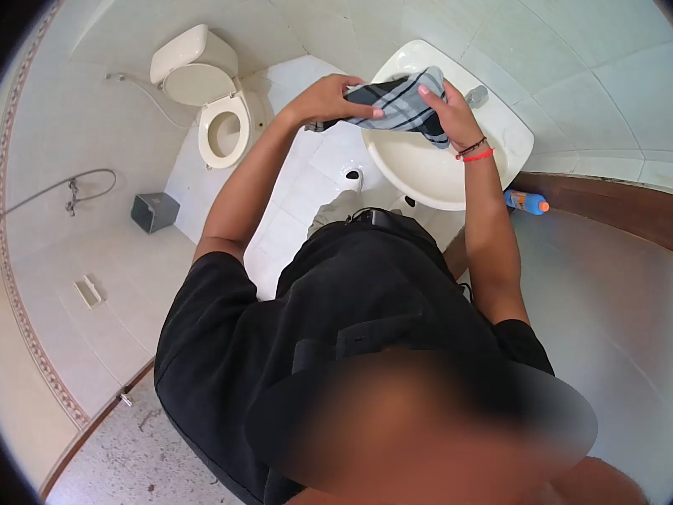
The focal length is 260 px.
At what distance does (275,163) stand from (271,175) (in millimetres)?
22

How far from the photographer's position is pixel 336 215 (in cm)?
66.6

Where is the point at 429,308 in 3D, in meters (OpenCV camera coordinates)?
(0.093, 0.057, 0.244)

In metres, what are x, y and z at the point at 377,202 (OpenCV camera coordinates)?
(0.243, -0.306, 1.533)

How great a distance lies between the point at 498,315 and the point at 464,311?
106 mm

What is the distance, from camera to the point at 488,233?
35.2 cm

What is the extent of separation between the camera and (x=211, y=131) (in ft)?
4.211

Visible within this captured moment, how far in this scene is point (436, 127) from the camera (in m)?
0.378

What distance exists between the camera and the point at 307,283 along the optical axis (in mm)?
298

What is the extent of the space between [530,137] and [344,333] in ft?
2.682

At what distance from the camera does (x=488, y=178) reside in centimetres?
34.8

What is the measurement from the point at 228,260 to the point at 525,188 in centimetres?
94.6

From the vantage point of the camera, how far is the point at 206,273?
0.978 ft

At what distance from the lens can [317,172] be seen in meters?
1.544

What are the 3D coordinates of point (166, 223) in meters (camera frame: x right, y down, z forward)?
(-1.380, -0.240, 1.754)

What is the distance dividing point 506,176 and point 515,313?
522mm

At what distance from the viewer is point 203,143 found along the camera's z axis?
1287mm
